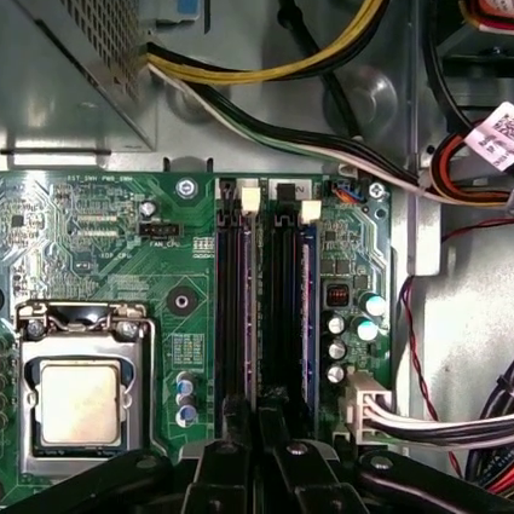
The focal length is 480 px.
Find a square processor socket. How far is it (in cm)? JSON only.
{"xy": [80, 390], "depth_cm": 18.0}
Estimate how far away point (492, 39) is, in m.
0.173
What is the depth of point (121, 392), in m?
0.180
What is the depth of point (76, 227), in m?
0.186
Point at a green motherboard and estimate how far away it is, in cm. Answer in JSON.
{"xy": [34, 317], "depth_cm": 18.3}
